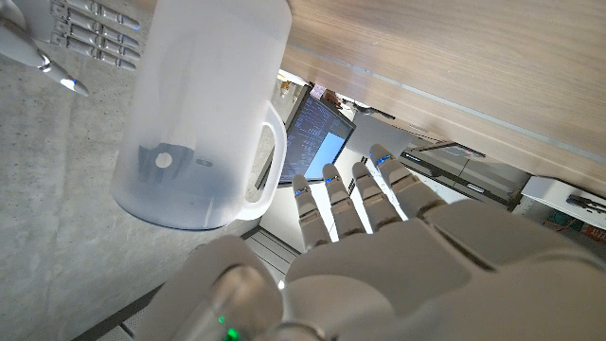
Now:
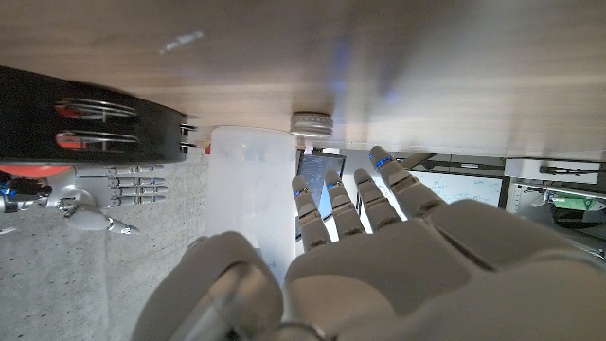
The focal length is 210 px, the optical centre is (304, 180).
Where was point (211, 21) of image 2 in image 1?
out of view
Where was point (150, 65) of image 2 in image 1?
out of view
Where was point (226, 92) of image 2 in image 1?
out of view
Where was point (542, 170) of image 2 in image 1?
[570, 200]
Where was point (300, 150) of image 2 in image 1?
[307, 86]
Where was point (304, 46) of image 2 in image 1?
out of view
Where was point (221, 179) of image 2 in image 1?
[166, 12]
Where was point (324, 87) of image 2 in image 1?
out of view
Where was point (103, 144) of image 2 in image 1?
out of view
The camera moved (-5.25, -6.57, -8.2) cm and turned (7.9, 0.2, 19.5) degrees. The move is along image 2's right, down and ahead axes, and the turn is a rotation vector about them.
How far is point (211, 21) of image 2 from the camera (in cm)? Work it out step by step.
Match in image 1: out of view, so can't triangulate
Depth ≈ 6.0 cm
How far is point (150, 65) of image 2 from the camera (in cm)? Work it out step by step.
Match in image 1: out of view, so can't triangulate
Depth ≈ 9.8 cm
